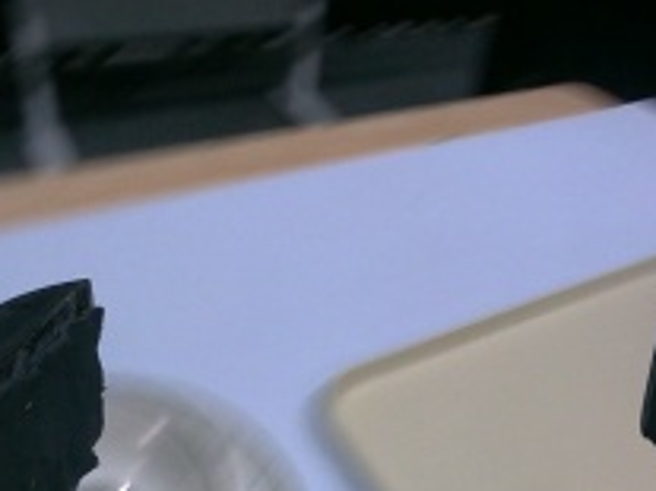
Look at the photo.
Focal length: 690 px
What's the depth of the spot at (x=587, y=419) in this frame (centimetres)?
37.6 cm
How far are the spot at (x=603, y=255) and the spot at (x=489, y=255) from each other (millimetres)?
91 mm
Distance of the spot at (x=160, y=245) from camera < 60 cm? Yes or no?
yes
